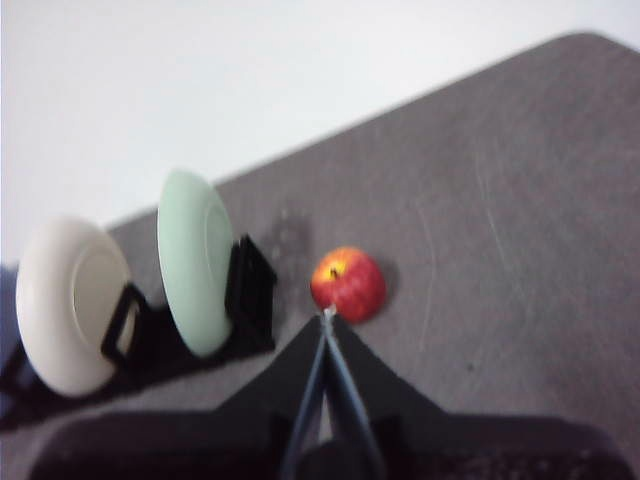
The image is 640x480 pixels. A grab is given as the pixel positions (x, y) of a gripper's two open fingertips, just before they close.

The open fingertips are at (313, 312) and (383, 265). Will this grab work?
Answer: Yes

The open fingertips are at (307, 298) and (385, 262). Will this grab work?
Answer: Yes

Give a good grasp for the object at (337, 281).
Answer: [[311, 311], [388, 267]]

